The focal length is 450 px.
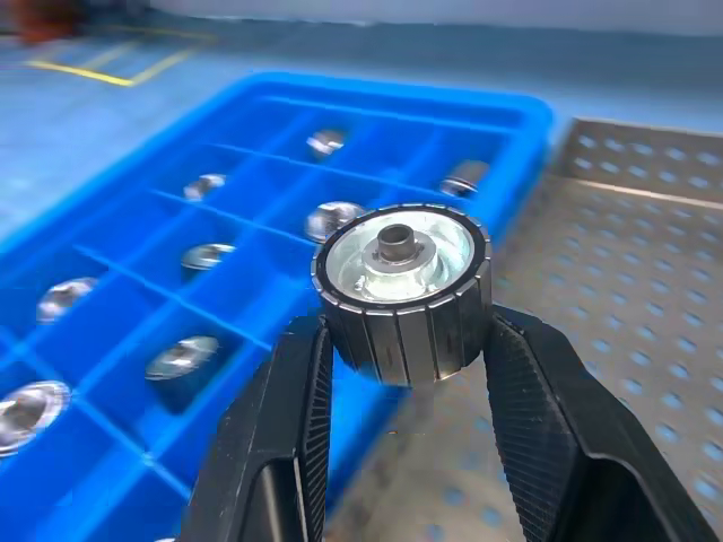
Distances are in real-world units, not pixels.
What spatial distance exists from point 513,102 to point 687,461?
0.201m

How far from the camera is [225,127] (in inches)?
12.81

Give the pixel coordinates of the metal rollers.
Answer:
(400, 291)

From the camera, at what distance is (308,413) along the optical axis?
6.5 cm

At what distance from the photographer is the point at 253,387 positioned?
0.231ft

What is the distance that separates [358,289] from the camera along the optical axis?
8.8 centimetres

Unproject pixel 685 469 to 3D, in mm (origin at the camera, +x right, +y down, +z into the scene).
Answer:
(129, 78, 172)

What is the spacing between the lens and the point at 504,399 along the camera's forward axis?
3.27 inches

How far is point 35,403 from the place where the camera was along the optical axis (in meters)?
0.207

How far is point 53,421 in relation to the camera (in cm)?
18.6

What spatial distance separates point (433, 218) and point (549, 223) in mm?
199

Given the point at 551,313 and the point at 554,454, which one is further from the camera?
the point at 551,313

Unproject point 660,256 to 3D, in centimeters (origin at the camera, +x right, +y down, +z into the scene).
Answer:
(17.0, -0.7, 24.5)

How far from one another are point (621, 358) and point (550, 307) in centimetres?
4.0

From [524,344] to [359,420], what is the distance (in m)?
0.079

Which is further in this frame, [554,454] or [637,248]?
[637,248]

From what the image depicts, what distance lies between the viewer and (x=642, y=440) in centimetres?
5.9
